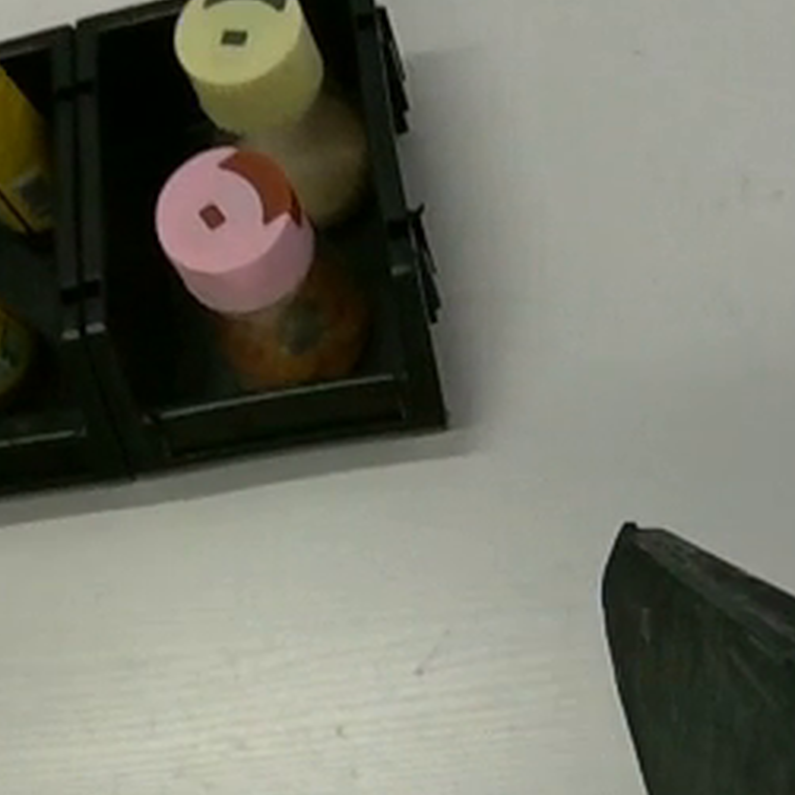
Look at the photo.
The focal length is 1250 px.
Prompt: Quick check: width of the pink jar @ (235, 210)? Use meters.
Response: It's about 0.043 m across.

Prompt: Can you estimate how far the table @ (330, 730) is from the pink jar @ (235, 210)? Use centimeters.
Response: Somewhere around 18.9 cm.

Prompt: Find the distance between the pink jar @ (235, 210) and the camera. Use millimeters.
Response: Close to 414 mm.

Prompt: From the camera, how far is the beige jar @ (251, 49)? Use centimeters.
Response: Around 43.5 cm.

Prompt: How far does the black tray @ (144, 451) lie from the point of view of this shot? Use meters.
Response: I'd estimate 0.475 m.

